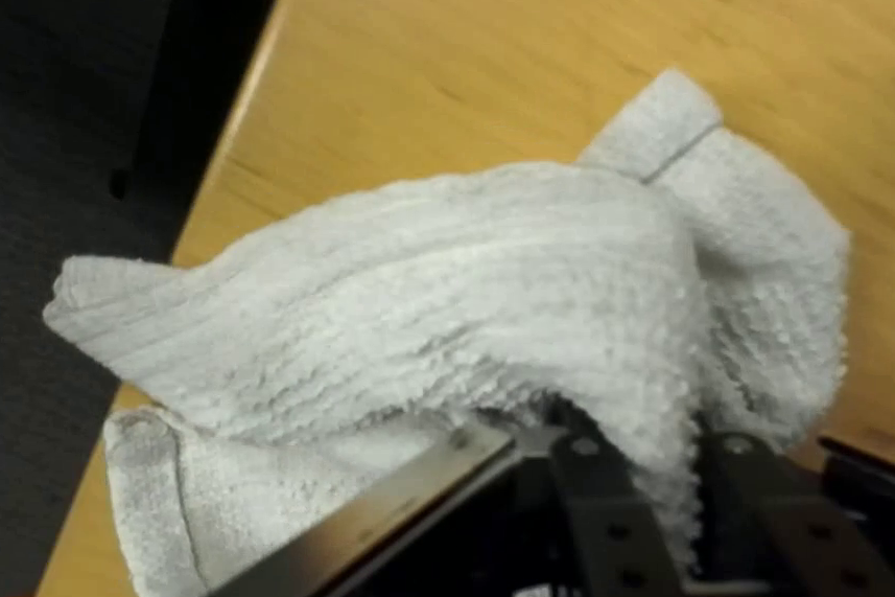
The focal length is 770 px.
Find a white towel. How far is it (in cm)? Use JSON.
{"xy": [617, 280], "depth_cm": 14.0}
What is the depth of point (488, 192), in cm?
14.8
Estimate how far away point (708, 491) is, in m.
0.129
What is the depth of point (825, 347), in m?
0.160
